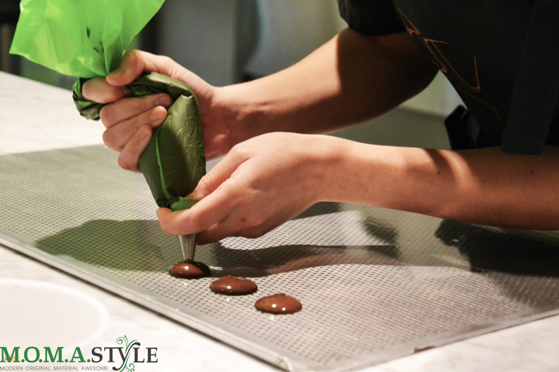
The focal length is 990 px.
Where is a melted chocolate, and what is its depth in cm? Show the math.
Position in the image: (278, 304)
Opposite edges: (254, 304), (302, 305)
Apparent span = sqrt((302 - 254)^2 + (305 - 304)^2) = 48 px
Real span ≈ 4.2 cm
Distance = focal length * real span / apparent span = 990 * 4.2 / 48 = 86.6 cm
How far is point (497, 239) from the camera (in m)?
1.102
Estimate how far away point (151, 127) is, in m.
1.017
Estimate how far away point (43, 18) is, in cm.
97.8
